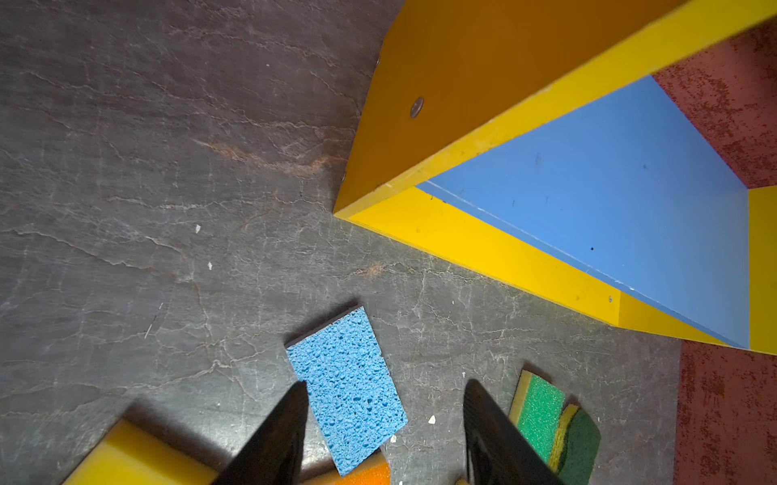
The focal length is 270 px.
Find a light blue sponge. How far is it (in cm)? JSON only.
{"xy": [336, 359], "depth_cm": 24.7}
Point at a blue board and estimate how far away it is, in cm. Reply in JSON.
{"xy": [611, 187], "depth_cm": 22.1}
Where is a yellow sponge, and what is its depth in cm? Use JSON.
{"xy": [130, 458], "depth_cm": 17.0}
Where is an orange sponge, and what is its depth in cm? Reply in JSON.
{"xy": [373, 463], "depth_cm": 25.8}
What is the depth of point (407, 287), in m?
0.298
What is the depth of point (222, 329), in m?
0.221
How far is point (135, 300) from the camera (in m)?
0.199
